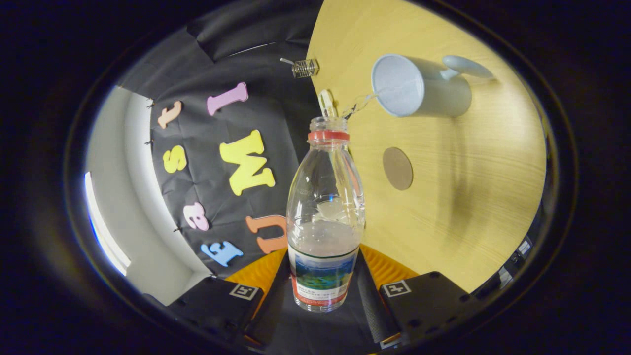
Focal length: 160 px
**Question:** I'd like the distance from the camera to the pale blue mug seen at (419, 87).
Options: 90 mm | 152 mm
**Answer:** 90 mm

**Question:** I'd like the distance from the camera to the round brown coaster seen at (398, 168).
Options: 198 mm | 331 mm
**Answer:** 331 mm

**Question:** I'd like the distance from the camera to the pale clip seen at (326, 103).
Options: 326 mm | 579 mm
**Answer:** 579 mm

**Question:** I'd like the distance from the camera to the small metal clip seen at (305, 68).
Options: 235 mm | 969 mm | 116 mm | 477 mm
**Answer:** 477 mm

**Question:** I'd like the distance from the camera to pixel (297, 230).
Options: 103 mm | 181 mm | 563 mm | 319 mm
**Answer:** 103 mm

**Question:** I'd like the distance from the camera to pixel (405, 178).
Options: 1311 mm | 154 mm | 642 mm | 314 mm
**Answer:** 314 mm

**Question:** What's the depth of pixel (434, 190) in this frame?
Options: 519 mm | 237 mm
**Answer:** 237 mm

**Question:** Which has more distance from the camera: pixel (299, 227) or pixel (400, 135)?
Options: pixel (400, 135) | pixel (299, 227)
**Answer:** pixel (400, 135)

